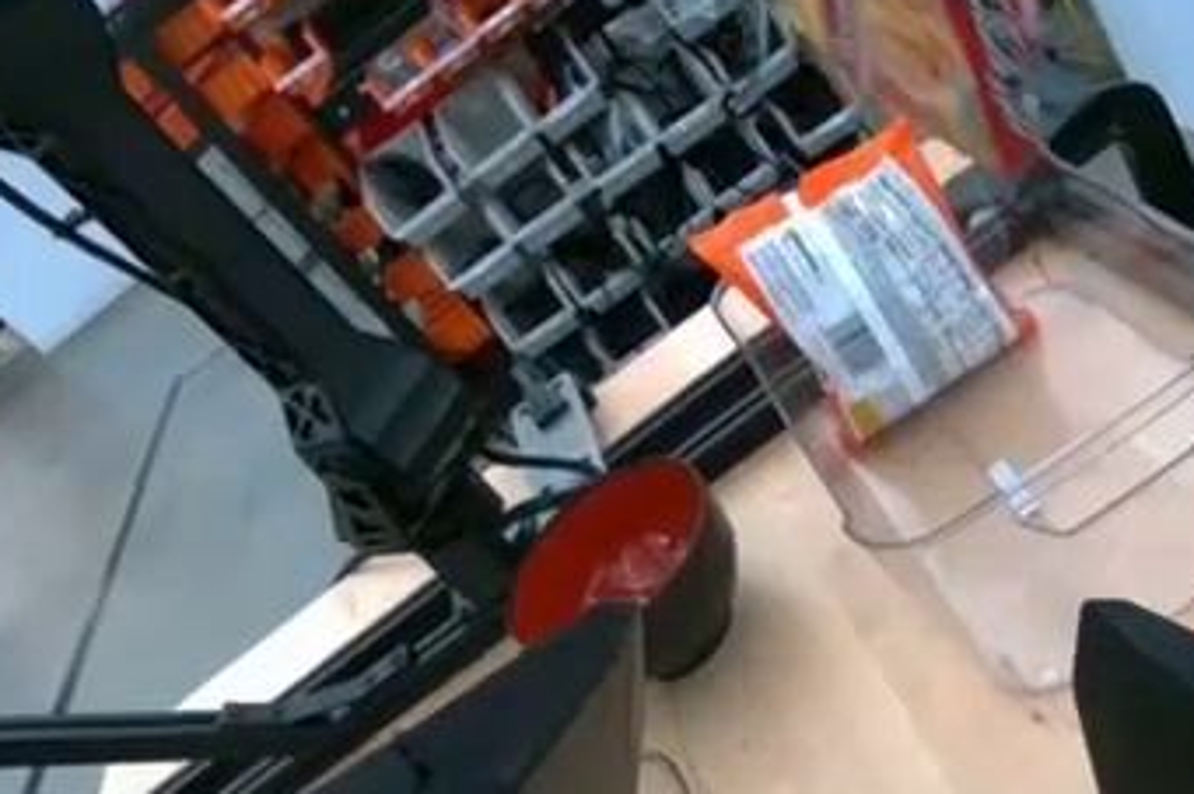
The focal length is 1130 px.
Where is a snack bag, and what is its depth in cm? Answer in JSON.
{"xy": [849, 257], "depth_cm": 51.7}
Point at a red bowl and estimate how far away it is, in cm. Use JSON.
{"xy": [639, 547], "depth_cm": 55.8}
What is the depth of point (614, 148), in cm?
212.1
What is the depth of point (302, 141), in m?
2.19
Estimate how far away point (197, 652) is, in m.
2.86
